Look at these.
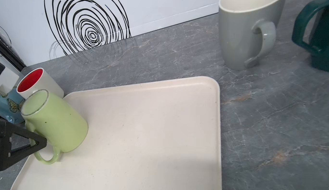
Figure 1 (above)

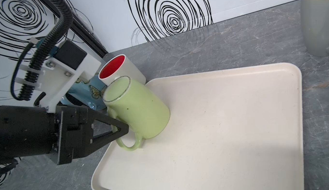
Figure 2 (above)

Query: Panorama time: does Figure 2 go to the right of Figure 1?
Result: no
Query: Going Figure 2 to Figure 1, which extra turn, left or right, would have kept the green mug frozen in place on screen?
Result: left
